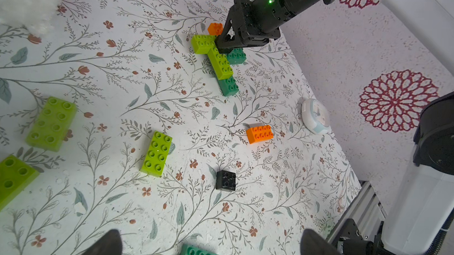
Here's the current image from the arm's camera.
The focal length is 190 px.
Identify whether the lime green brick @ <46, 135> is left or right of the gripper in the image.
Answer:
Left.
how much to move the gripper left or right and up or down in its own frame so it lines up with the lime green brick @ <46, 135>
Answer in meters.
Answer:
Left: 0.214 m and down: 0.025 m.
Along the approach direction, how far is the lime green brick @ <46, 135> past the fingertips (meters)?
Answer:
0.152 m.
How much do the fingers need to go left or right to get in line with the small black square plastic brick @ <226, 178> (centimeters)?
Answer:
Right: 2.2 cm.
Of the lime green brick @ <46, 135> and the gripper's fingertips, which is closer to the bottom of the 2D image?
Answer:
The gripper's fingertips.
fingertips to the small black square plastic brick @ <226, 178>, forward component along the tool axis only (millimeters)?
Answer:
213 mm.
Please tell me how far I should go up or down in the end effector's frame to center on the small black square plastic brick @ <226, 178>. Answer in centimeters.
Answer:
Down: 14.2 cm.
